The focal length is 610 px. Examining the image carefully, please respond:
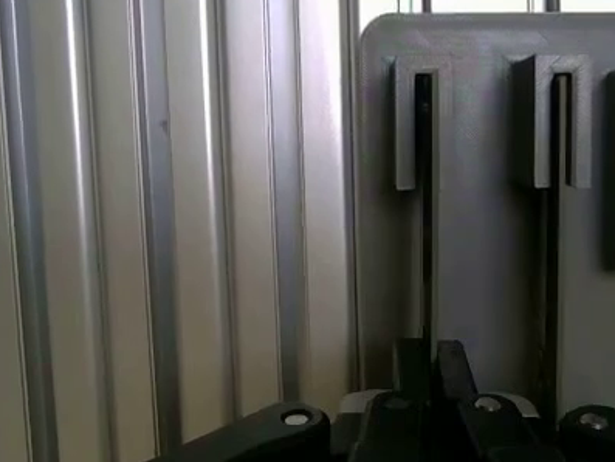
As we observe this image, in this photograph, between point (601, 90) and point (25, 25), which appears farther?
point (25, 25)

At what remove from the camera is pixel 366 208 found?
18.4cm

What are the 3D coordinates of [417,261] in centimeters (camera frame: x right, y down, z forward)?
(3.3, 0.9, 18.3)

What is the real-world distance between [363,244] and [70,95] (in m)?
0.099

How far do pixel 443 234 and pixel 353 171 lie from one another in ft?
0.109

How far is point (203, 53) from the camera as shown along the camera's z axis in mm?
185

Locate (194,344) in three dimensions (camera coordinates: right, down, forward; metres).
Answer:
(-0.035, 0.035, 0.199)

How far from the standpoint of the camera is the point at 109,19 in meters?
0.186

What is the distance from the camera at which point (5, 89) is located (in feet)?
0.632

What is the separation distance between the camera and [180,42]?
185mm

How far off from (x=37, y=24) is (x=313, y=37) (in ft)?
0.271

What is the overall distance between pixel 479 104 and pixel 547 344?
0.074 meters

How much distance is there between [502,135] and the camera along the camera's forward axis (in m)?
0.173

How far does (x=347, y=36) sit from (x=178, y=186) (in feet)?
0.226

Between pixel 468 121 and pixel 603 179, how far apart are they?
4.4 centimetres

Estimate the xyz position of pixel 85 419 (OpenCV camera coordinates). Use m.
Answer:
(-0.069, 0.059, 0.204)

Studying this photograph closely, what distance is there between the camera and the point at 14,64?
192 mm

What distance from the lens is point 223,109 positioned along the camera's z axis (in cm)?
18.8

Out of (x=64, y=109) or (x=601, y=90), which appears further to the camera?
(x=64, y=109)

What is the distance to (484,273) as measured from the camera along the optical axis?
180mm
